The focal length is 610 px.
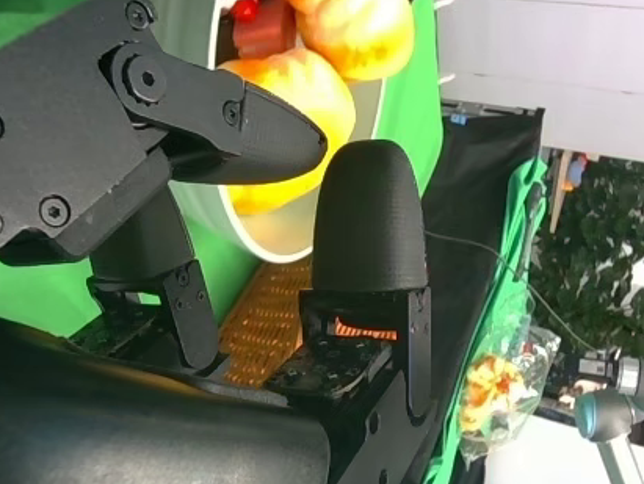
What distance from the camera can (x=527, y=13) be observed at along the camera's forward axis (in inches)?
89.58

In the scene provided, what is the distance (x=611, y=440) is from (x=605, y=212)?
10.939 ft

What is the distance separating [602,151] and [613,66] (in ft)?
1.504

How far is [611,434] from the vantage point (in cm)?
146.5

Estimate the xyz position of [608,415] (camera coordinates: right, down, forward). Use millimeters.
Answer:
(694, 421, 1420)

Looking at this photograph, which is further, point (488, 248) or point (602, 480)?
point (602, 480)

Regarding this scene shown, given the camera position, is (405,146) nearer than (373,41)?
No

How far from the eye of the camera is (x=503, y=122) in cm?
128.8

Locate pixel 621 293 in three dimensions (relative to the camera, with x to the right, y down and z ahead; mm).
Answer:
(2146, 371, 4271)

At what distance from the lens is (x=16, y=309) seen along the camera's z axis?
0.289m

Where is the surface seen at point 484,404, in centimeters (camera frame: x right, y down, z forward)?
(28.5, 28.5, 103.8)

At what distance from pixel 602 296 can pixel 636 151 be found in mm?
1918

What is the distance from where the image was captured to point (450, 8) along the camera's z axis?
7.766 ft

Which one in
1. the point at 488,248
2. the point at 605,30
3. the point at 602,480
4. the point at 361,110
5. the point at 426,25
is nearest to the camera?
the point at 361,110

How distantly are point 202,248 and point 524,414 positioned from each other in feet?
2.755

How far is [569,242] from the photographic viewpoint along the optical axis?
4.361 m

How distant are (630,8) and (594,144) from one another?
675mm

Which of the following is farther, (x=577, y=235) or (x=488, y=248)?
(x=577, y=235)

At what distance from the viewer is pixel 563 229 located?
4375mm

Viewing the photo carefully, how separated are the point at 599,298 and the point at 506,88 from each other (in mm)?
2287

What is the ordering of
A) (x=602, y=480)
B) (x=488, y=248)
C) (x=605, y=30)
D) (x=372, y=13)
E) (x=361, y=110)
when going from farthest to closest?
1. (x=605, y=30)
2. (x=602, y=480)
3. (x=488, y=248)
4. (x=361, y=110)
5. (x=372, y=13)

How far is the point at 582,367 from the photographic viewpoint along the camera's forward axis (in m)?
1.191

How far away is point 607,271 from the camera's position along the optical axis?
4.321 metres
